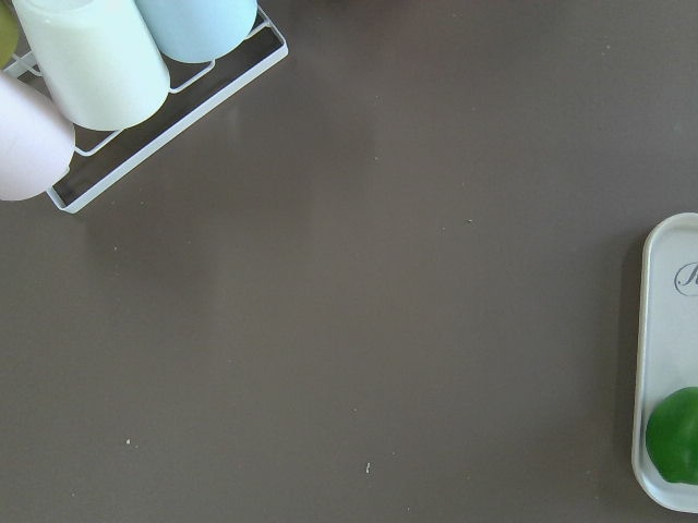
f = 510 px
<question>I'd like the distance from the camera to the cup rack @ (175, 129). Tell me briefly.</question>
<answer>The cup rack @ (175, 129) sits about 41.3 centimetres away.</answer>
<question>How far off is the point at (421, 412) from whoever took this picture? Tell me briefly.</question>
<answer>Depth: 38.6 centimetres.</answer>
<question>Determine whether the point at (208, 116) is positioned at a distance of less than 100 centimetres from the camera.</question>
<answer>Yes.</answer>
